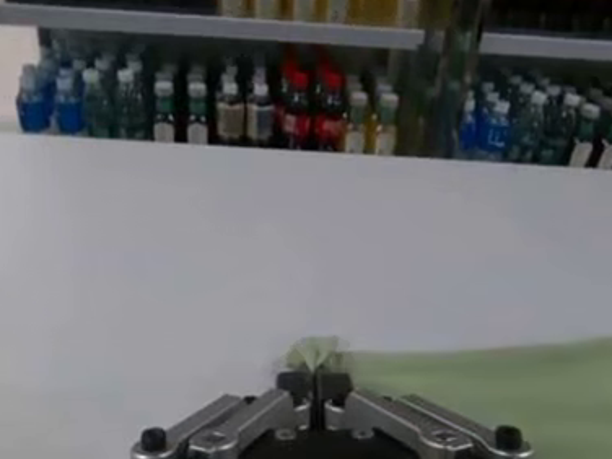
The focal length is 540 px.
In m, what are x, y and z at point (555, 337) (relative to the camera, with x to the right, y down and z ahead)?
(0.127, 0.055, 0.276)

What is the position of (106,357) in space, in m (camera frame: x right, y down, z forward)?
(-0.089, 0.057, 0.234)

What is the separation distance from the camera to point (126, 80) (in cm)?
115.8

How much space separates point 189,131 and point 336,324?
1034mm

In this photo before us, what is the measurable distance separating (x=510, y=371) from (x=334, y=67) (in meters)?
1.141

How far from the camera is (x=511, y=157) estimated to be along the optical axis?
133.6 cm

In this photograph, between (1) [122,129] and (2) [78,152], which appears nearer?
(2) [78,152]

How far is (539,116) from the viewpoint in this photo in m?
1.272

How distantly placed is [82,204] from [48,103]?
3.208ft

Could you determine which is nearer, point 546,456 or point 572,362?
point 546,456

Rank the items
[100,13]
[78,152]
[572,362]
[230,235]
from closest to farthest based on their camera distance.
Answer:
[572,362]
[230,235]
[78,152]
[100,13]

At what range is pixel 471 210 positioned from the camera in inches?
14.73

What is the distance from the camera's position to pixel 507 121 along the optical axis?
1.276m

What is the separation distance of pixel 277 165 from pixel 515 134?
1.058 metres

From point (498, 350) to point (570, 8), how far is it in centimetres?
118.0

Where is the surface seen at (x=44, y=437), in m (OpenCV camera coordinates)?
(-0.101, 0.080, 0.198)

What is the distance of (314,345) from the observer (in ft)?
0.829

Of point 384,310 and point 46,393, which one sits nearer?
point 46,393

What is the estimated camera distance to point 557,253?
34.3 centimetres

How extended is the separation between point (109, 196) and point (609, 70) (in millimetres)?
1538

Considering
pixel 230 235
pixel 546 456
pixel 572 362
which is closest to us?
pixel 546 456

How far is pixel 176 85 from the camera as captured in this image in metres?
1.244

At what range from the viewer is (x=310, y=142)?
4.200 ft
